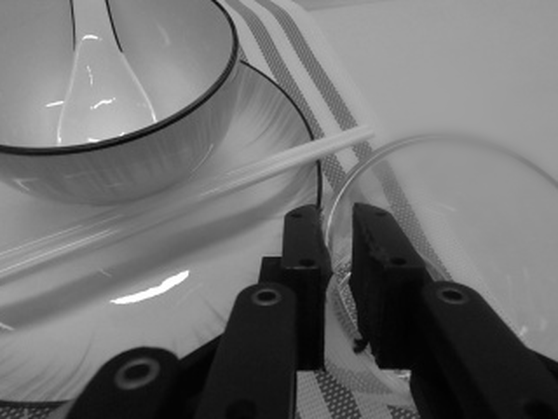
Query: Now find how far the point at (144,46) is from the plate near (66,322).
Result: approximately 12.7 centimeters
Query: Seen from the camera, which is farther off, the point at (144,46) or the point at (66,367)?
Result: the point at (144,46)
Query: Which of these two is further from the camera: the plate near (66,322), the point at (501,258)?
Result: the point at (501,258)
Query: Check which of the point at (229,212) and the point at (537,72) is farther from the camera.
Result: the point at (537,72)
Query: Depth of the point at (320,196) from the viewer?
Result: approximately 16.1 centimeters
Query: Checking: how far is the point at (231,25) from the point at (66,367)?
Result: approximately 14.6 centimeters
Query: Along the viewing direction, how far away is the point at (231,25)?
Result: approximately 15.7 centimeters
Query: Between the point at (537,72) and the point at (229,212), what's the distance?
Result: approximately 24.7 centimeters
